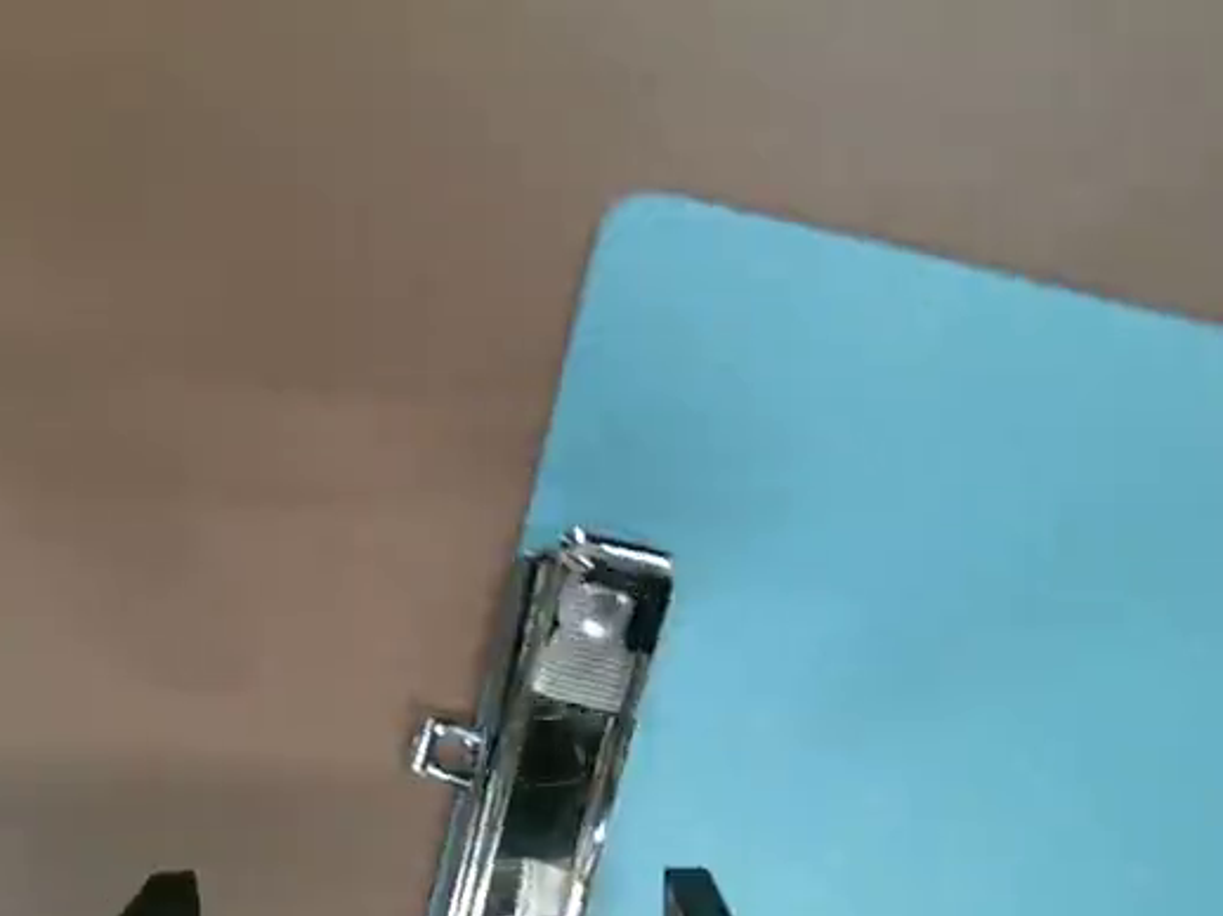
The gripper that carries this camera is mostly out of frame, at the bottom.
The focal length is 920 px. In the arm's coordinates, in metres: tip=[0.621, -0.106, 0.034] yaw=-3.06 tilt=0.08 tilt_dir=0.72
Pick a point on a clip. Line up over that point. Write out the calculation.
Clip: pixel (558, 777)
Where the gripper would land: (454, 823)
Gap right in the image ≈ 0.020 m
Gap up in the image ≈ 0.011 m
Image right, in the arm's axes = (cos(yaw), sin(yaw)) = (cos(-3.06), sin(-3.06)) = (-0.997, -0.082)
Image up, in the arm's axes = (-sin(yaw), cos(yaw)) = (0.082, -0.997)
Move = gap right * image right + gap up * image up = 0.020 * (-0.997, -0.082) + 0.011 * (0.082, -0.997) = (-0.019, -0.013) m
Goal = tip + move = (0.621, -0.106) + (-0.019, -0.013) = (0.602, -0.119) m
Length of the move = sqrt((-0.019)^2 + (-0.013)^2) = 0.023 m
Already lined up (within 0.02 m)? 0.023 >= 0.02, so no
